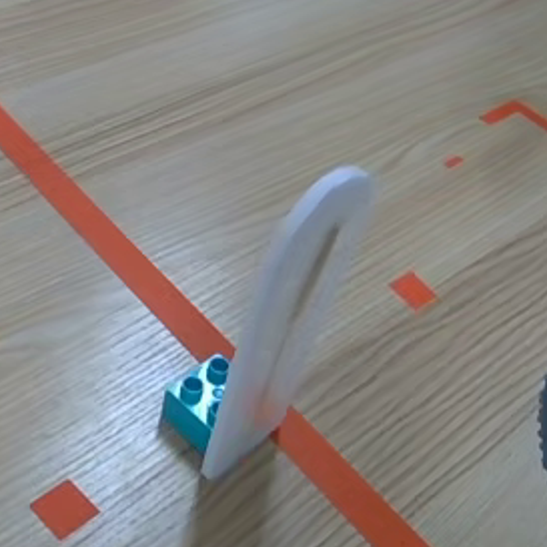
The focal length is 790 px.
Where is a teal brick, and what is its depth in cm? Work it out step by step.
Position in the image: (199, 407)
Endpoints: (182, 436), (203, 360)
Size in pixels = sqrt((203 - 182)**2 + (436 - 360)**2) = 79 px
True size ~ 3.4 cm
Distance from the camera = focal length * true size / size in pixels = 790 * 3.4 / 79 = 34.0 cm
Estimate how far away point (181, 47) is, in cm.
51.2
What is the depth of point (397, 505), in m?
0.330
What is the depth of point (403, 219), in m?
0.441
